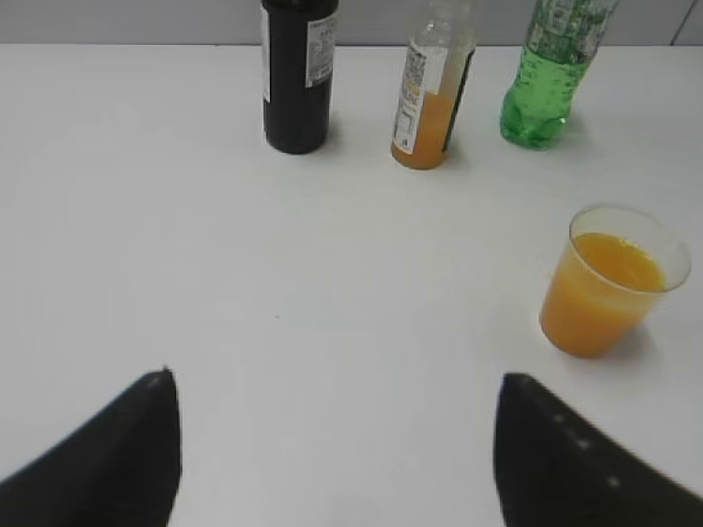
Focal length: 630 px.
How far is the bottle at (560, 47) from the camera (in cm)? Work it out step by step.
Actual size ~ 5.5 cm
Endpoints: (527, 37), (592, 58)
Apparent size = sqrt((592 - 527)**2 + (58 - 37)**2) = 68 px
Distance from the camera = focal length * actual size / apparent size = 630 * 5.5 / 68 = 51.0 cm
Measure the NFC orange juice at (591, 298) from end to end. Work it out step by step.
Actual size ~ 8.4 cm
Endpoints: (556, 343), (634, 245)
Apparent size = sqrt((634 - 556)**2 + (343 - 245)**2) = 125 px
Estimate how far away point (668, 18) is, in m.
0.70
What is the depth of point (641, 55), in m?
0.71
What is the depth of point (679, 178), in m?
0.57
